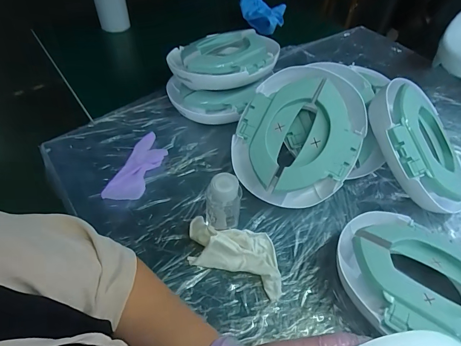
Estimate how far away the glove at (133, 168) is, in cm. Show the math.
Endpoints: (152, 131), (103, 198)
Real size ~ 18.4 cm
Size in pixels = sqrt((152 - 103)**2 + (198 - 131)**2) = 83 px
Focal length ~ 310 px
Depth = focal length * real size / size in pixels = 310 * 18.4 / 83 = 68.7 cm
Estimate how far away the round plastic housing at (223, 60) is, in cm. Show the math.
Endpoints: (170, 70), (280, 48)
Real size ~ 28.3 cm
Size in pixels = sqrt((280 - 170)**2 + (70 - 48)**2) = 112 px
Depth = focal length * real size / size in pixels = 310 * 28.3 / 112 = 78.3 cm
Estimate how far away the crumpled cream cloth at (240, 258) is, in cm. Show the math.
Endpoints: (189, 234), (281, 275)
Real size ~ 18.2 cm
Size in pixels = sqrt((281 - 189)**2 + (275 - 234)**2) = 101 px
Depth = focal length * real size / size in pixels = 310 * 18.2 / 101 = 55.9 cm
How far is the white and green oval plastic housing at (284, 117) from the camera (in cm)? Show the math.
Endpoints: (299, 65), (299, 208)
Real size ~ 29.6 cm
Size in pixels = 208 - 65 = 143 px
Depth = focal length * real size / size in pixels = 310 * 29.6 / 143 = 64.2 cm
